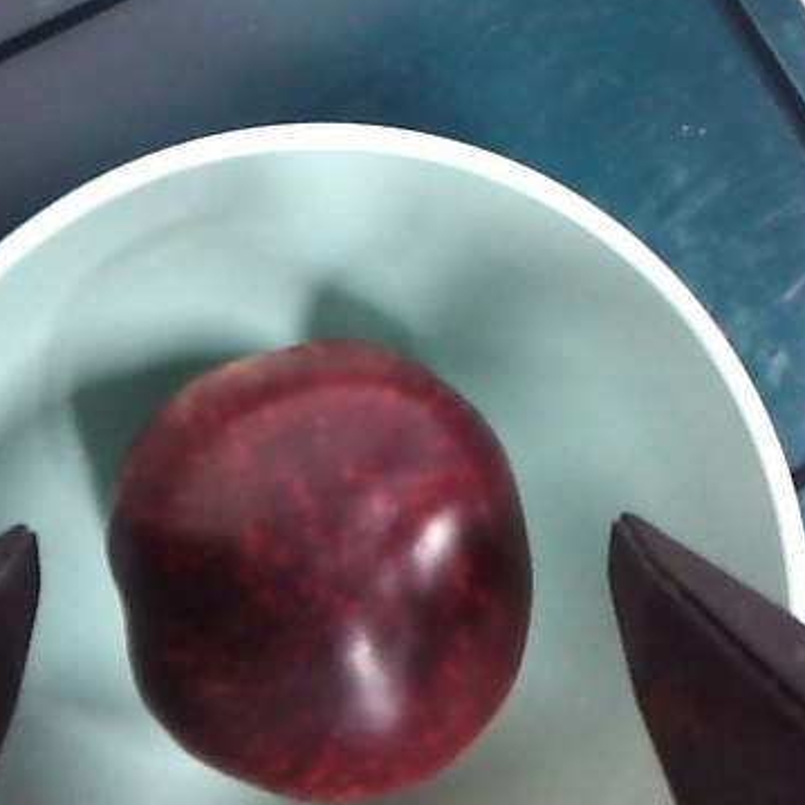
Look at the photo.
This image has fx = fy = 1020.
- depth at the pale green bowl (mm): 153
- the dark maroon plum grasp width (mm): 50
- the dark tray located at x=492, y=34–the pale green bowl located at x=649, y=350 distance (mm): 78
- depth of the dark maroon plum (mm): 115
